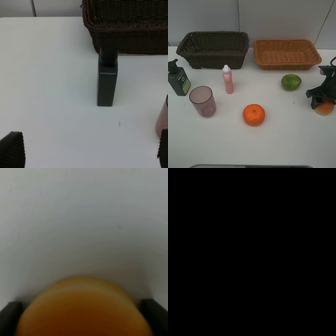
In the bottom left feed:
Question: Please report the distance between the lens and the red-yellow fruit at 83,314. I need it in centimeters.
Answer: Close to 8.6 centimeters.

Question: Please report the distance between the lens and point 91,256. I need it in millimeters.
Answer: Somewhere near 112 millimeters.

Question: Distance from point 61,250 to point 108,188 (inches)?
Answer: Straight line: 1.3 inches.

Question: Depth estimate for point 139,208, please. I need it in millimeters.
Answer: It's roughly 104 millimeters from the lens.

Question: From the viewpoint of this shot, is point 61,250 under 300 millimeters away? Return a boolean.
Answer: true

